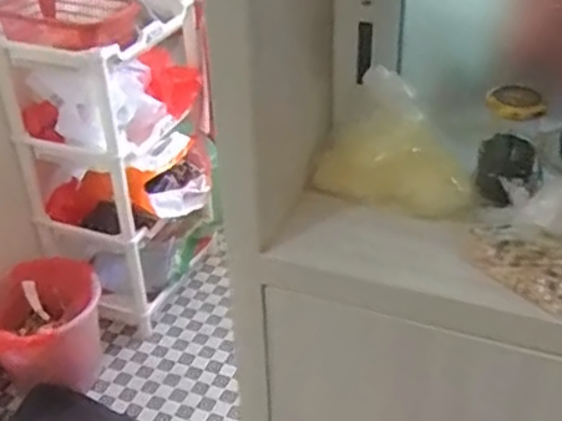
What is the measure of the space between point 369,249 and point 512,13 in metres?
0.356

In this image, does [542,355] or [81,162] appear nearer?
[542,355]

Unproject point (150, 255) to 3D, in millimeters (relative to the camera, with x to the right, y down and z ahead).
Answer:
(-344, 120, 1982)

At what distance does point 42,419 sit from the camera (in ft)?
5.399

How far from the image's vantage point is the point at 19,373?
62.67 inches

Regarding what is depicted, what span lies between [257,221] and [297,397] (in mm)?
230

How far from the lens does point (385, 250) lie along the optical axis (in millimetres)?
734

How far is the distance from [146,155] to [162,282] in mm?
375

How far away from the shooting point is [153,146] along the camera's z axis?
1762 mm

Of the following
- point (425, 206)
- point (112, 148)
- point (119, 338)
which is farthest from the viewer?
point (119, 338)

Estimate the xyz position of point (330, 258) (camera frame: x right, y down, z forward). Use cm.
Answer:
(4.8, 4.6, 72.2)

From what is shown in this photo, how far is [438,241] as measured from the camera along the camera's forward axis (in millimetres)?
740

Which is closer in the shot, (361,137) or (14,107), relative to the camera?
(361,137)

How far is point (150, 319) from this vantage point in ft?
6.217

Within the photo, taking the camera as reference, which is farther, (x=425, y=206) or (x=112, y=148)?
(x=112, y=148)

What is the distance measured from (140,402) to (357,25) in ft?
3.809

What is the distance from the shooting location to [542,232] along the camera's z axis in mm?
652

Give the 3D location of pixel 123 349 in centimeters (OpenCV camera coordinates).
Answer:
(-38.3, 34.0, 184.4)

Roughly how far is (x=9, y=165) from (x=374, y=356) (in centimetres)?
131.2

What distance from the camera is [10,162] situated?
1806mm

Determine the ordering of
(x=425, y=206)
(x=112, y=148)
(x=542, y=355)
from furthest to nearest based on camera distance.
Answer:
(x=112, y=148) > (x=425, y=206) > (x=542, y=355)

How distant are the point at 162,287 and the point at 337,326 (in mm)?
1201

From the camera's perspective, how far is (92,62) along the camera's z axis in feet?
5.009
